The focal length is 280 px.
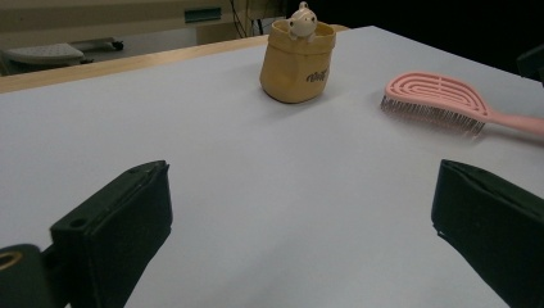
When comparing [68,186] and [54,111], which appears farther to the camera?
[54,111]

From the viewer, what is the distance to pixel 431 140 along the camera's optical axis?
0.304 meters

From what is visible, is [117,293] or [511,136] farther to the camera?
[511,136]

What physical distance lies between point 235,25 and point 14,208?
1646 mm

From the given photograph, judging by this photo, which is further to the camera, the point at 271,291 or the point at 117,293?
the point at 271,291

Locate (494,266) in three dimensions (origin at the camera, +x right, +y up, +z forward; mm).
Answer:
(56, -28, 70)

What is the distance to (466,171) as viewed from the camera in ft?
0.256

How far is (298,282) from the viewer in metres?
0.167

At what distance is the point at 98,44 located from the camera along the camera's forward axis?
1753 mm

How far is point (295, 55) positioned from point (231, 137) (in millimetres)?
113

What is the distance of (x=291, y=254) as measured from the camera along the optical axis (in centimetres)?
18.1

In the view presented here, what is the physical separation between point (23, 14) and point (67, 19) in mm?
131

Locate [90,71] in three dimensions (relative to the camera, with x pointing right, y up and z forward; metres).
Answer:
(-0.250, 0.114, 0.379)

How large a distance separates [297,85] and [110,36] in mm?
1287

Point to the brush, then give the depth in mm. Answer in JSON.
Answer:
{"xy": [443, 99], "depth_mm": 321}

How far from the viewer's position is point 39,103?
0.929 feet

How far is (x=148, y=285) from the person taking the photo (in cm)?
15.7

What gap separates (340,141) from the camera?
11.18 inches
